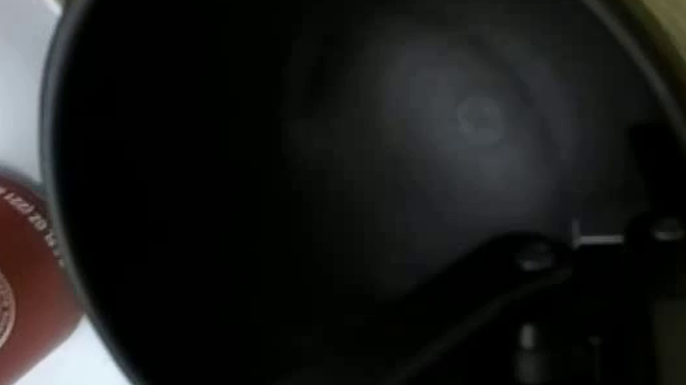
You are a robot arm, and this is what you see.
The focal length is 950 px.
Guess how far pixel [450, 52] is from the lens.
That's 19.4 cm.
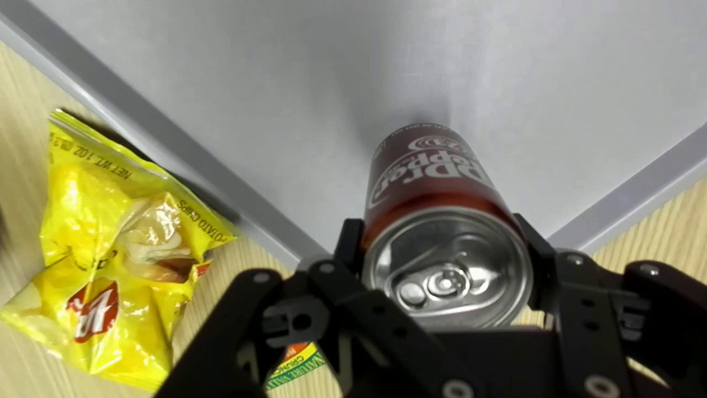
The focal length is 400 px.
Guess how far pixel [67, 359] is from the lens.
That's 26.6 cm.
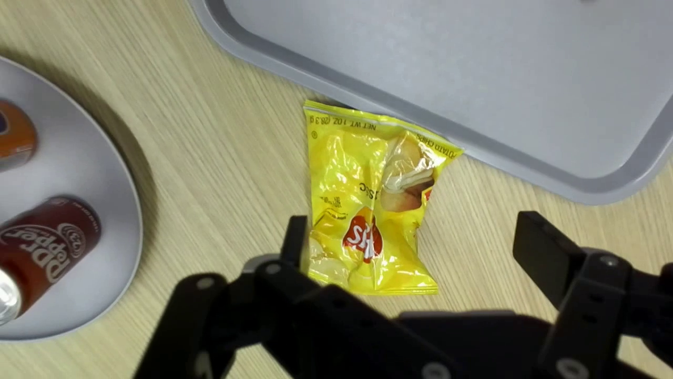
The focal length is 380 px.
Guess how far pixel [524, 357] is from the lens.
That's 8.0 cm.
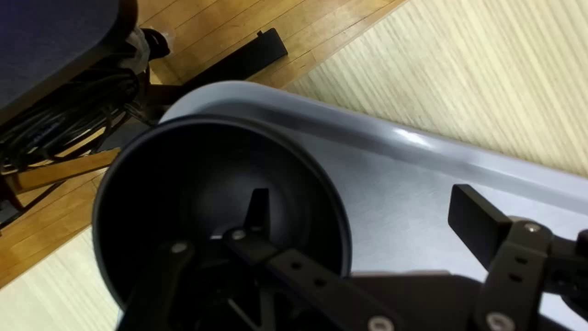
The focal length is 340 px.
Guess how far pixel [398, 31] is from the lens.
That's 18.6 cm.
